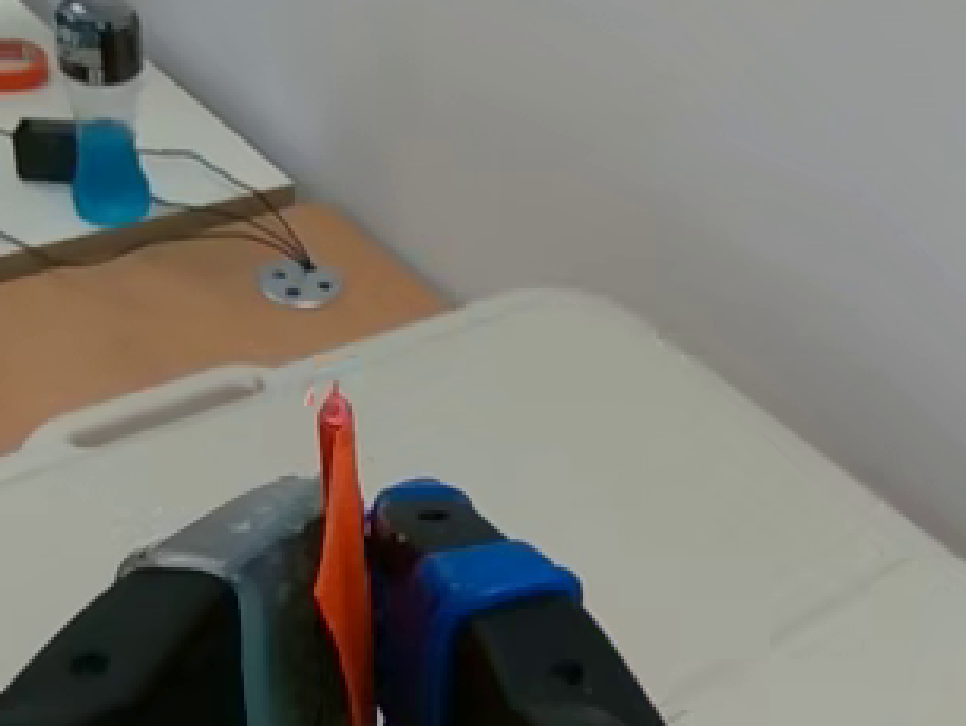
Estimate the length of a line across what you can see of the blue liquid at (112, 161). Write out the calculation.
Real size ≈ 9.0 cm
Edges: (112, 122), (112, 226)
Size in the image = 226 - 122 = 104 px
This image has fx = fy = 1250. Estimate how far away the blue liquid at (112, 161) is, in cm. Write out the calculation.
Depth = focal length × real size / size in the image = 1250 × 9.0 / 104 = 108.2 cm
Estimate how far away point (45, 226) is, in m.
1.082
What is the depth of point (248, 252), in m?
1.110
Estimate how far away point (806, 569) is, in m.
0.583
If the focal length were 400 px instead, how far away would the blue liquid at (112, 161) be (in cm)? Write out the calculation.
Depth = focal length × real size / size in the image = 400 × 9.0 / 104 = 34.6 cm
